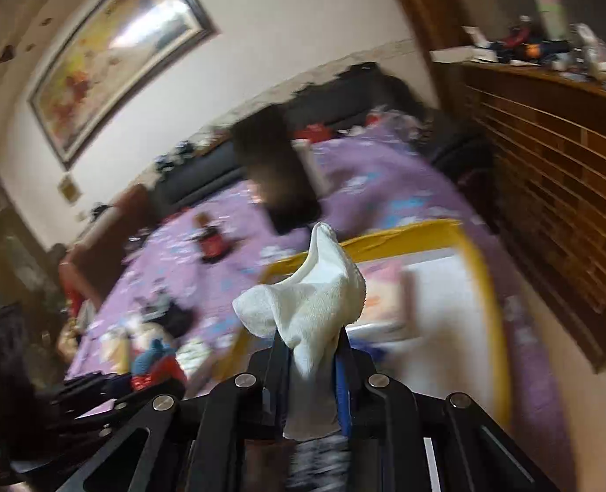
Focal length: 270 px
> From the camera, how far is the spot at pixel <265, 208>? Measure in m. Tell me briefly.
0.335 m or so.
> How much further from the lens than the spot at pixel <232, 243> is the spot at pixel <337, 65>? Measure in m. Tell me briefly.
0.915 m farther.
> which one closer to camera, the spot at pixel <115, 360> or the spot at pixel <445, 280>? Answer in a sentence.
Pretty sure it's the spot at pixel <445, 280>.
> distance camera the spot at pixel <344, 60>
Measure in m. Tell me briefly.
About 1.409 m.
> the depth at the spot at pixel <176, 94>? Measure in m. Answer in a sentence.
The depth is 1.531 m.
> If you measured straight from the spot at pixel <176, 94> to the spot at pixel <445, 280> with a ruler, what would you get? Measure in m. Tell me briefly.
~1.991 m
